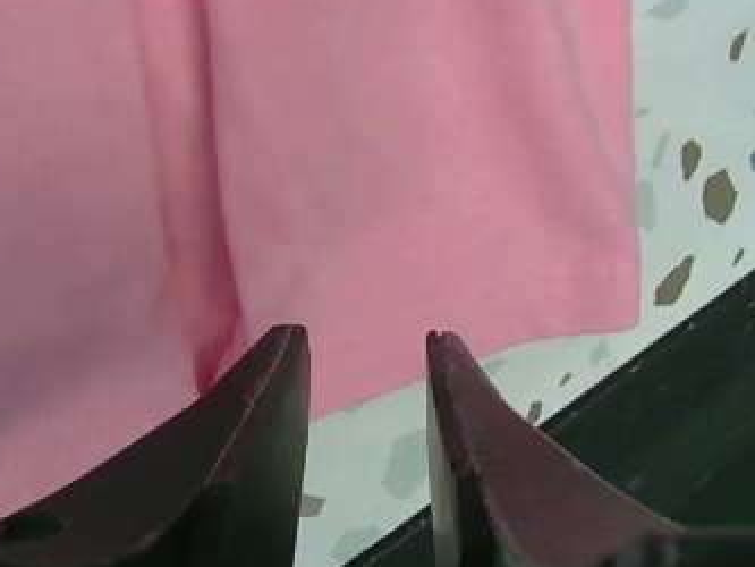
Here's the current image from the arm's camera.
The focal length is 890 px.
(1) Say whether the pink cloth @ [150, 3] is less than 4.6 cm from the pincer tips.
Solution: No.
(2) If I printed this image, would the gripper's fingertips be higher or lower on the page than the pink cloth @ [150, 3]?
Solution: Lower.
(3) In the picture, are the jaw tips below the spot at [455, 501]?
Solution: No.
